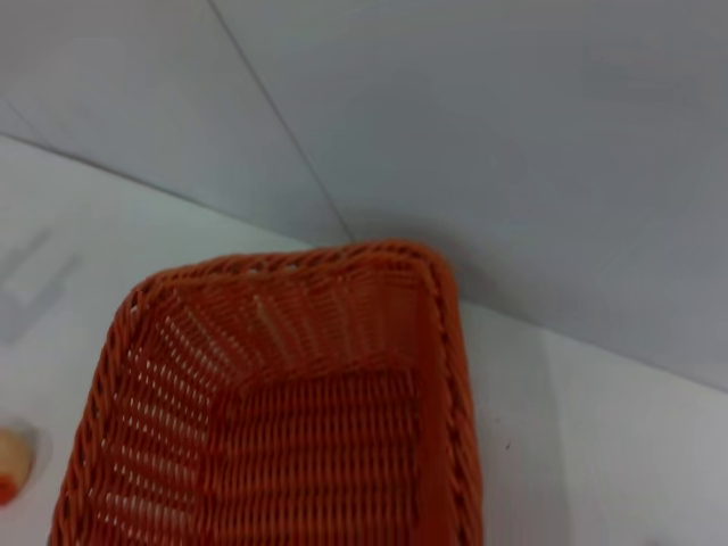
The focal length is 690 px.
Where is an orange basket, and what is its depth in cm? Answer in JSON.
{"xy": [297, 408], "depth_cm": 41.7}
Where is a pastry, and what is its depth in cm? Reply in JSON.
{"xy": [13, 462], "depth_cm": 45.2}
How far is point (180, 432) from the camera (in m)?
0.41
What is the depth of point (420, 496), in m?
0.36
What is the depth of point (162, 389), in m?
0.41
